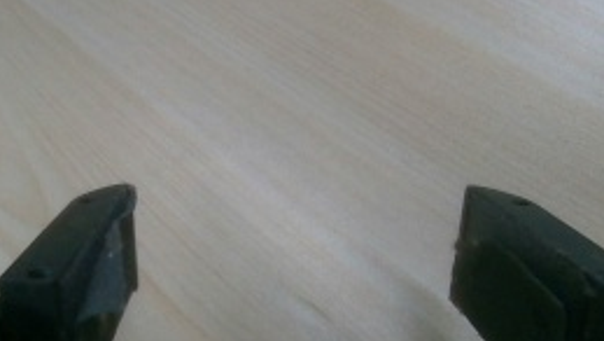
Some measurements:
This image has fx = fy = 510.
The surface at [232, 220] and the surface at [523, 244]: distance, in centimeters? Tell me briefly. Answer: Around 7.8 centimeters, point to point.
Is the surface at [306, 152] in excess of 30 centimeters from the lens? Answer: No.
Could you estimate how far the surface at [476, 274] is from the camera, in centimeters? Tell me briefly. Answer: It's roughly 9.2 centimeters from the lens.
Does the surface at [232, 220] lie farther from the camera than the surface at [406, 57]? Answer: No.
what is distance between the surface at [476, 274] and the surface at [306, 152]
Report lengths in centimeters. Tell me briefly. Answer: 6.8 centimeters
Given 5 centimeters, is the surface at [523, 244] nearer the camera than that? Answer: No.
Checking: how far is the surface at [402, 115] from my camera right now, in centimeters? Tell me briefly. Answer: Roughly 15.4 centimeters from the viewpoint.
